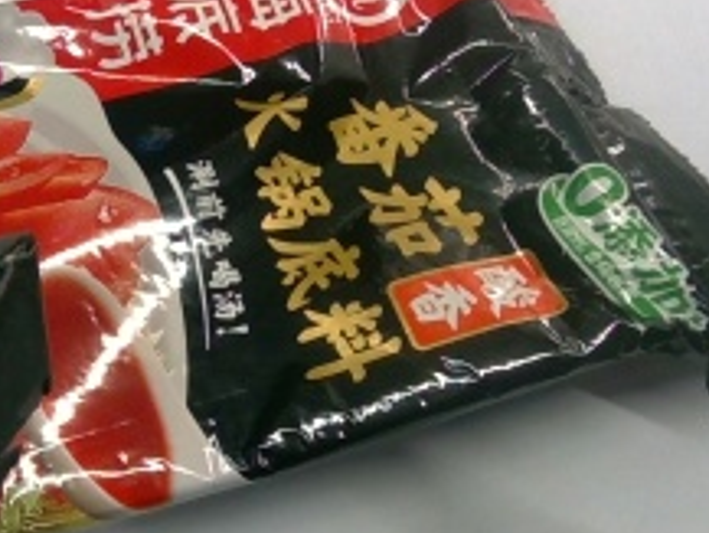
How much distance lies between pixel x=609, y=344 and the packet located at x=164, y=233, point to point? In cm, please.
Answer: 8.9
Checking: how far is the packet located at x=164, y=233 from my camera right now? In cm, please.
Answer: 14.4
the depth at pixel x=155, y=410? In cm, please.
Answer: 12.7
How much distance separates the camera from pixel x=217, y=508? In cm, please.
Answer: 15.1
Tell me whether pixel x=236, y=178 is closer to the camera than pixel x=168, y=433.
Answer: No
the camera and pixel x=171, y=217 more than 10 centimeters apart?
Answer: Yes
